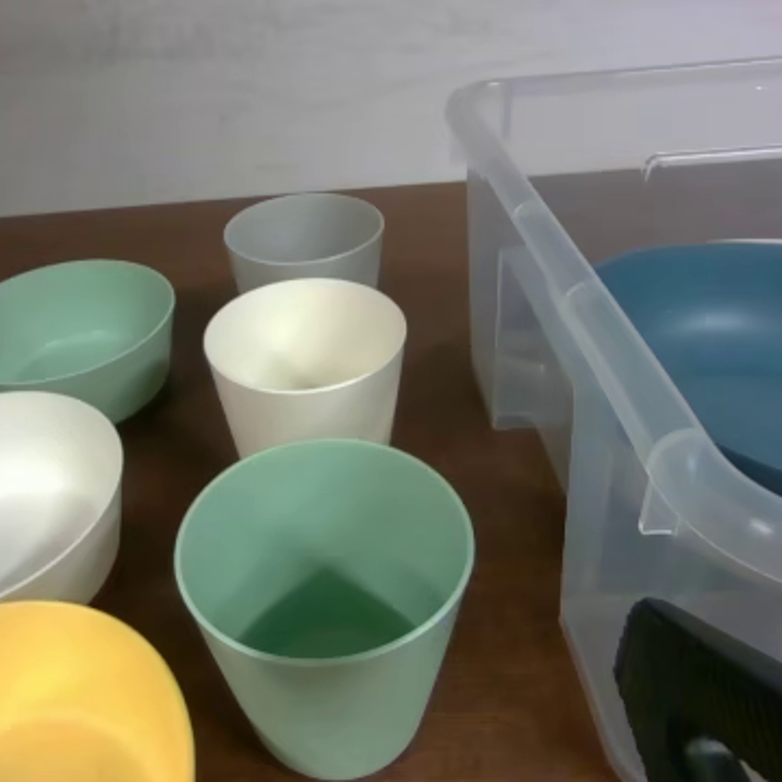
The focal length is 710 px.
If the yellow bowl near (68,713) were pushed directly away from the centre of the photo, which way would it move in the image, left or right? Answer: left
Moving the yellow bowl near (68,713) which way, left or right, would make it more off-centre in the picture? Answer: left
